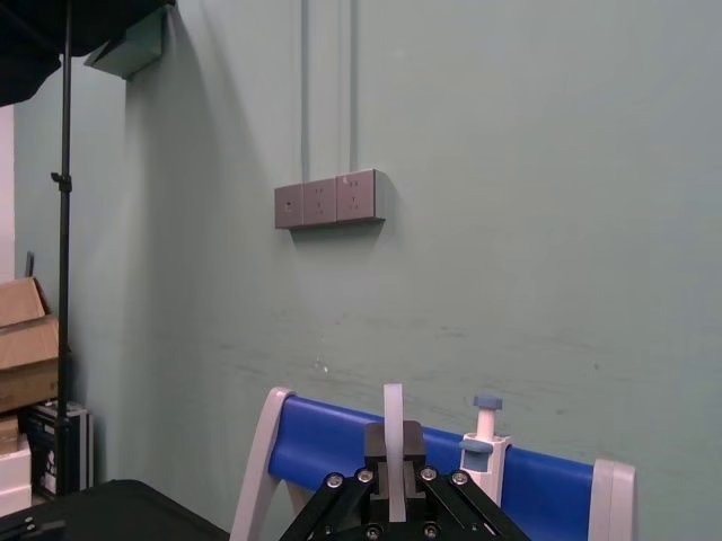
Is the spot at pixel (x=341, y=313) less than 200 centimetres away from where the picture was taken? Yes.
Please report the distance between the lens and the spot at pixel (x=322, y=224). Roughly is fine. Close to 87 centimetres.
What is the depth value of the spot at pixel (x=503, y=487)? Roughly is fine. The depth is 28 centimetres.
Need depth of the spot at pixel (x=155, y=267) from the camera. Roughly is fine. Roughly 134 centimetres.
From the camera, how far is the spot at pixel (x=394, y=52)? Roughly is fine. Roughly 80 centimetres from the viewpoint.
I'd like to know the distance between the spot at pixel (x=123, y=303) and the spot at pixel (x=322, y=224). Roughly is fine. About 96 centimetres, straight-line.
